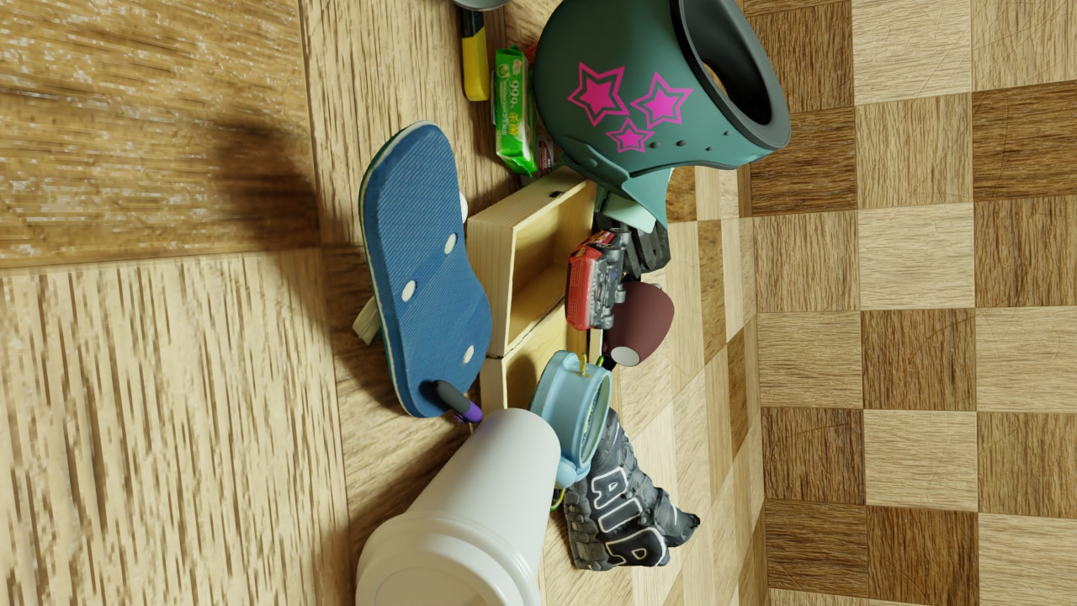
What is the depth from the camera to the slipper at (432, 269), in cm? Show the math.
Opposite edges: (383, 145), (447, 411)
Physical span parallel to the image plane ≈ 19.7 cm
Apparent span = √((447 - 383)² + (411 - 145)²) = 274 px
Focal length ≈ 770 px
Distance = focal length × physical span / apparent span = 770 × 19.7 / 274 = 55.4 cm
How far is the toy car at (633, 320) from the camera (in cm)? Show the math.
Opposite edges: (645, 282), (611, 369)
Physical span parallel to the image plane ≈ 13.4 cm
Apparent span = √((645 - 611)² + (369 - 282)²) = 93 px
Distance = focal length × physical span / apparent span = 770 × 13.4 / 93 = 110.9 cm
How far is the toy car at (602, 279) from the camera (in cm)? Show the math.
Opposite edges: (601, 230), (591, 329)
Physical span parallel to the image plane ≈ 10.3 cm
Apparent span = √((601 - 591)² + (329 - 230)²) = 100 px
Distance = focal length × physical span / apparent span = 770 × 10.3 / 100 = 79.3 cm
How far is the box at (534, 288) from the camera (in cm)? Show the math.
Opposite edges: (528, 185), (528, 407)
Physical span parallel to the image plane ≈ 22.8 cm
Apparent span = 407 - 185 = 222 px
Distance = focal length × physical span / apparent span = 770 × 22.8 / 222 = 79.1 cm
